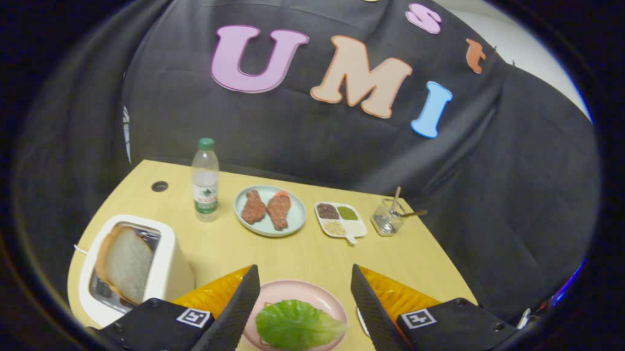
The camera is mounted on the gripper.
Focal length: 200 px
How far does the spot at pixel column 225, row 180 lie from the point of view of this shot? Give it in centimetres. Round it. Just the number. 66
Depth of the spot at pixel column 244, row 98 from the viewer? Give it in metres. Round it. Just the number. 0.65
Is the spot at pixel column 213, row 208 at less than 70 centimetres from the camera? Yes.
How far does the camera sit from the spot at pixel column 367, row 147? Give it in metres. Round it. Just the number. 0.85
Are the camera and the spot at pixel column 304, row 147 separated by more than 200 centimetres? No.
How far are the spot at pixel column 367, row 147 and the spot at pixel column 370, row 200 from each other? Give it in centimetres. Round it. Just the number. 27
